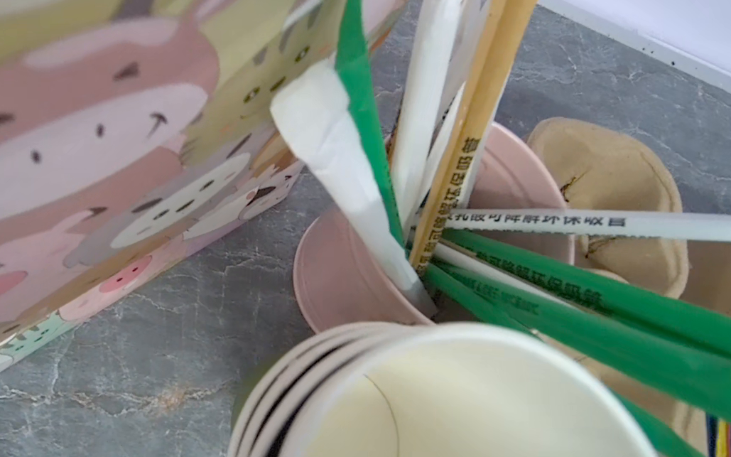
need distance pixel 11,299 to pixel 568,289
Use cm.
18.7
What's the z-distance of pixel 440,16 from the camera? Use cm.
13.0
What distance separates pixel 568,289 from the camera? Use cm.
19.4
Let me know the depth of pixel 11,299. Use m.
0.117
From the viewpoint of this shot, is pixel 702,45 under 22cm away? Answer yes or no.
No.
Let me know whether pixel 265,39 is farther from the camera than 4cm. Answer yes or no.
Yes.
